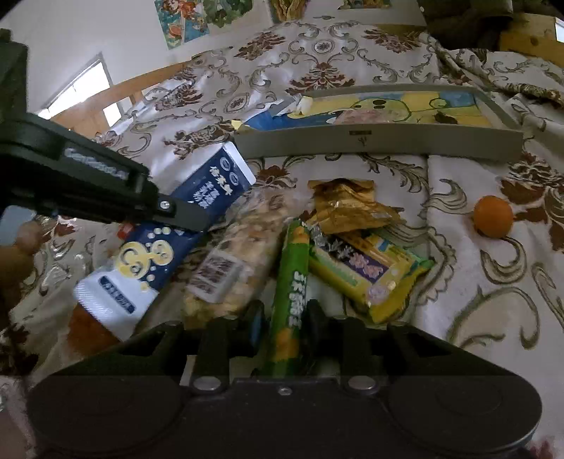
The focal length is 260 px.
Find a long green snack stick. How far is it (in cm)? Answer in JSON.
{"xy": [290, 296], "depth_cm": 12.5}
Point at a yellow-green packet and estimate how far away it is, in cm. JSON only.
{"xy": [366, 272], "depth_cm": 16.0}
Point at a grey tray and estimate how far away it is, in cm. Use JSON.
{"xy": [387, 142], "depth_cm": 24.8}
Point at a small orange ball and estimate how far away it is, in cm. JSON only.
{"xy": [492, 216], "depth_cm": 14.6}
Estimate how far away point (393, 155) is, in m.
0.259
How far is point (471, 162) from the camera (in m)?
0.212
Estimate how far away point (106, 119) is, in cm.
58.1
